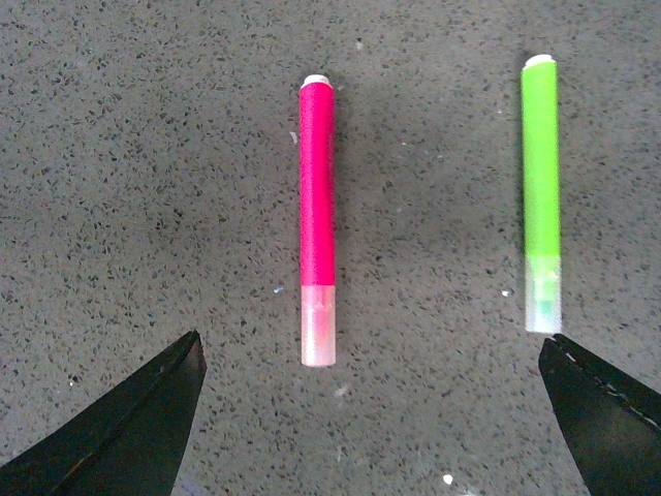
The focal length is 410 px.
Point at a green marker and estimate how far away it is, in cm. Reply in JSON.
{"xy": [540, 71], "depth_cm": 18.9}
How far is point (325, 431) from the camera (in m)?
0.185
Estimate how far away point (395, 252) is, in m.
0.192
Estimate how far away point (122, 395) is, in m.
0.076
